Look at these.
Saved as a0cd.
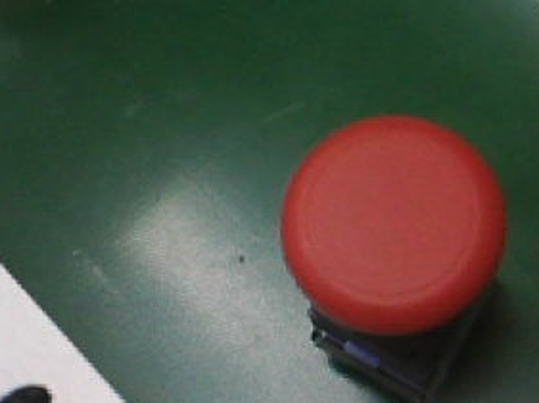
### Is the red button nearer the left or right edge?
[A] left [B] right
[B] right

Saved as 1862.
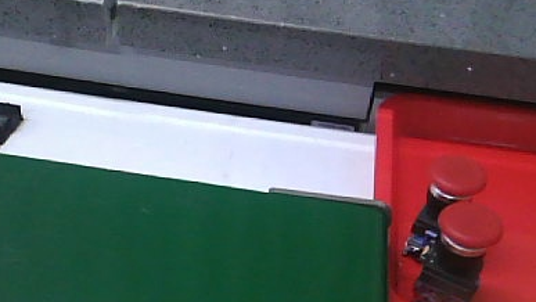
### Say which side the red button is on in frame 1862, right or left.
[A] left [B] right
[B] right

